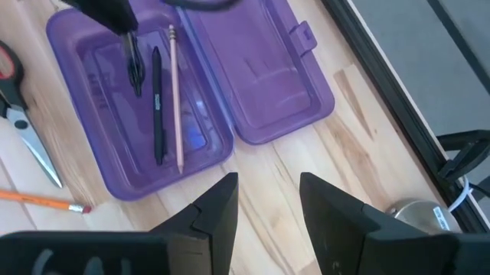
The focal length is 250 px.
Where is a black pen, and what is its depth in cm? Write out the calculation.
Location: (158, 132)
Endpoints: (157, 48), (160, 164)
Apparent size = √((160 − 157)² + (164 − 48)²) = 116 px
Actual size ≈ 14.4 cm
Depth = focal length × actual size / apparent size = 250 × 14.4 / 116 = 31.0 cm
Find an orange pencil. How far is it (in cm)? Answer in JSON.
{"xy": [8, 195], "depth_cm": 25.7}
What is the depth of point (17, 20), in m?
0.29
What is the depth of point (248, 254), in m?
0.29
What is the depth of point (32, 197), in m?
0.26
